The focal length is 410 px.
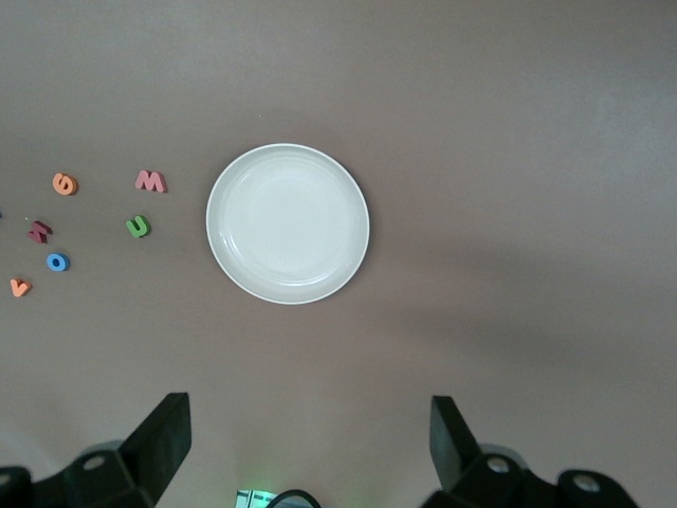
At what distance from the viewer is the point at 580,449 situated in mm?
594

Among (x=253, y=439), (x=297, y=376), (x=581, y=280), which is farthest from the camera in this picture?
(x=253, y=439)

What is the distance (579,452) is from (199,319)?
58.3cm

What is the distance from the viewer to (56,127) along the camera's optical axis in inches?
19.60

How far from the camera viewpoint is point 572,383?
22.17 inches

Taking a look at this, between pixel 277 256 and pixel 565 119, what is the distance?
0.379m

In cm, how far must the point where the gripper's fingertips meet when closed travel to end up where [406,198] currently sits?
37.3

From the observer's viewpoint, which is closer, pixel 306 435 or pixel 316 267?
pixel 316 267

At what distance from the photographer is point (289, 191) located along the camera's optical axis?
1.645 ft

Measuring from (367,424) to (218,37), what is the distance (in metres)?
0.547

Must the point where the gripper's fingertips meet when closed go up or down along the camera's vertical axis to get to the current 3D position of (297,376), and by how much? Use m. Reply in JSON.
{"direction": "down", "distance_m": 0.113}

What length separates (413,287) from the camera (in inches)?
21.05

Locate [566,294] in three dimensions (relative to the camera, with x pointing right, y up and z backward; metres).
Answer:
(0.291, -0.051, -0.526)

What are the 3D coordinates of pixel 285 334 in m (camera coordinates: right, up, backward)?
(-0.078, -0.110, -0.566)

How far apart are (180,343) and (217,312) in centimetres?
7.7

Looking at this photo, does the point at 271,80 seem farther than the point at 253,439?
No

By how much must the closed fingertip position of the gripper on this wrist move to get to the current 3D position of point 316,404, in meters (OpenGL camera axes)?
(-0.025, -0.158, -0.433)

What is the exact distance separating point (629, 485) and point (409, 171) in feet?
1.885

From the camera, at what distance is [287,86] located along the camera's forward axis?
1.544 feet

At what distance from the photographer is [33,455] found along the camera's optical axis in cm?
65.6

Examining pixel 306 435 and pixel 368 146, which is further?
pixel 306 435

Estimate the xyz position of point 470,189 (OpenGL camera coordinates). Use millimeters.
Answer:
(156, 79, -494)

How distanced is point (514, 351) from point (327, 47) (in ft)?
1.487

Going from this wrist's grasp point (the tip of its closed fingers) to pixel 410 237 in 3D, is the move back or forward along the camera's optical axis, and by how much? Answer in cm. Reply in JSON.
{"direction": "forward", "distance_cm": 35.2}

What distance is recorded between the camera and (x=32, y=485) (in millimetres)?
104

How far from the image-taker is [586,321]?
0.535m

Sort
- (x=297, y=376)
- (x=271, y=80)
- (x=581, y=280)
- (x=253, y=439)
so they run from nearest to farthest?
1. (x=271, y=80)
2. (x=581, y=280)
3. (x=297, y=376)
4. (x=253, y=439)
